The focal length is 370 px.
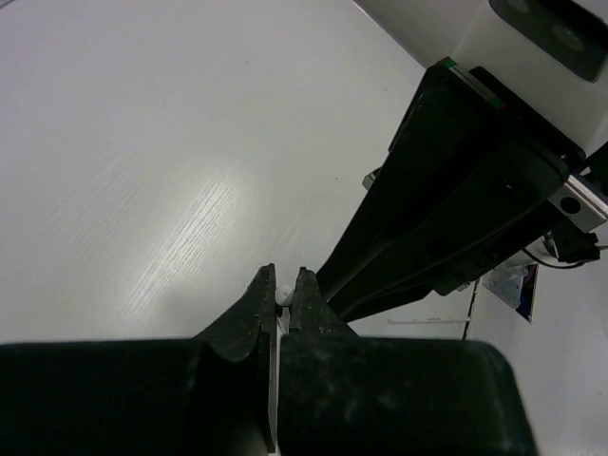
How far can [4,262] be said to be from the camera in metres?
0.327

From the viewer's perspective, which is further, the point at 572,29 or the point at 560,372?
the point at 560,372

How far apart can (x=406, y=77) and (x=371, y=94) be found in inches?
4.12

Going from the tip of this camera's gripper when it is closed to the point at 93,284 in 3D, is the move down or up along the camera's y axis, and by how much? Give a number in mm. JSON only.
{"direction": "down", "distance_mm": 35}

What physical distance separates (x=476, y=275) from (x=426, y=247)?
2.19 inches

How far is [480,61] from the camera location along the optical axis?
128 millimetres

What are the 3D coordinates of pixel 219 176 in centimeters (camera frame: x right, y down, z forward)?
(-10.5, -6.3, 44.5)

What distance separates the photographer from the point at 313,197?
0.499 metres

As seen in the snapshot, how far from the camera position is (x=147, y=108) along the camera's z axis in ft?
1.400

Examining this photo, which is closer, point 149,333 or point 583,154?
point 583,154

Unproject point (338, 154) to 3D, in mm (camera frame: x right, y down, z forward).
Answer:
(45, -108, 541)

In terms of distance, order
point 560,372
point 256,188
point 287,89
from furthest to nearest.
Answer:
point 560,372 → point 287,89 → point 256,188

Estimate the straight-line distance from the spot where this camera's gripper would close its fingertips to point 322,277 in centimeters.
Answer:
2.3

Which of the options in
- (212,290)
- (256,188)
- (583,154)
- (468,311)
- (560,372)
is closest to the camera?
(583,154)

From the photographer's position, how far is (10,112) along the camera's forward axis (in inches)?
14.25

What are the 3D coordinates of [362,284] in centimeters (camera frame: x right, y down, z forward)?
(2.3, 2.3, 15.5)

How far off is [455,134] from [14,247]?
14.99 inches

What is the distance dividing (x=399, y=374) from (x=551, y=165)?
0.365ft

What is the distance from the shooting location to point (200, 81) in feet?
1.541

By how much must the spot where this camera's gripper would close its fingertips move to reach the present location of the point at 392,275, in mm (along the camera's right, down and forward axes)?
(41, 1, 1)

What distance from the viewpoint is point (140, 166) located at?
40.5cm

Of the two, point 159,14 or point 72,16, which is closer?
point 72,16

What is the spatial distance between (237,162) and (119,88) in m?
0.154

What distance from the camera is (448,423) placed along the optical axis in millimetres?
30

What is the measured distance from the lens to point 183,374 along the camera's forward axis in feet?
0.135

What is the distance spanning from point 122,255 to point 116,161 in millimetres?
103

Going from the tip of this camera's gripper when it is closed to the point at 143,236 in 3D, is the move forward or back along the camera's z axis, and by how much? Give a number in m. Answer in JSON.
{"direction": "forward", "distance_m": 0.238}
